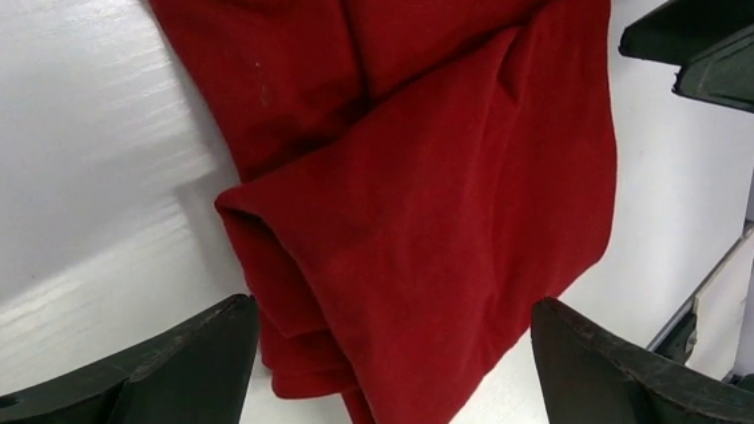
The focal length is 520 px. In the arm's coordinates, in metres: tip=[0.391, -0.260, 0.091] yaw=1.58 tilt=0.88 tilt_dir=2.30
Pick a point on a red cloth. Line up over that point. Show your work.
Red cloth: pixel (399, 70)
Where the gripper would land: (329, 268)
Gap right in the image ≈ 0.053 m
Gap up in the image ≈ 0.061 m
Image right, in the arm's axes = (cos(yaw), sin(yaw)) = (cos(1.58), sin(1.58)) = (-0.009, 1.000)
Image up, in the arm's axes = (-sin(yaw), cos(yaw)) = (-1.000, -0.009)
Move = gap right × image right + gap up × image up = 0.053 × (-0.009, 1.000) + 0.061 × (-1.000, -0.009) = (-0.061, 0.052) m
New position = tip + move = (0.391, -0.260) + (-0.061, 0.052) = (0.330, -0.208) m
Length of the move = √((-0.061)² + 0.052²) = 0.080 m
Already lined up (within 0.02 m)? 0.080 ≥ 0.02, so no
